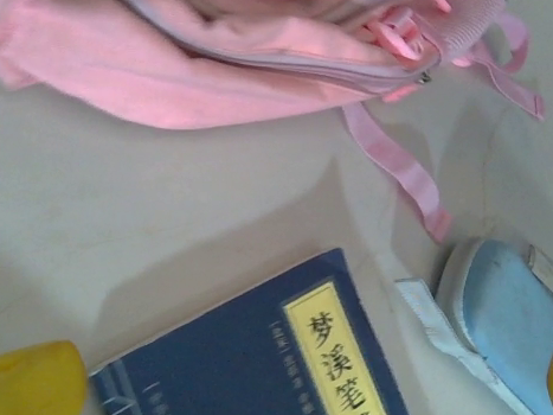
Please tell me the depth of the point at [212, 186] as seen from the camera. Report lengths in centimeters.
About 23.2 cm

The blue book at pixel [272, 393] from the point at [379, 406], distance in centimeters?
About 6.3 cm

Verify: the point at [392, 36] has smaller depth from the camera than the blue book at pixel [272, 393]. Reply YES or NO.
NO

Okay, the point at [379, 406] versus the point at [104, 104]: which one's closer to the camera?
The point at [104, 104]

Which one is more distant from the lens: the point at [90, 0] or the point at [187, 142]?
The point at [187, 142]

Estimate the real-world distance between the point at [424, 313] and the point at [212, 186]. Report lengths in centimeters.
About 14.5 cm

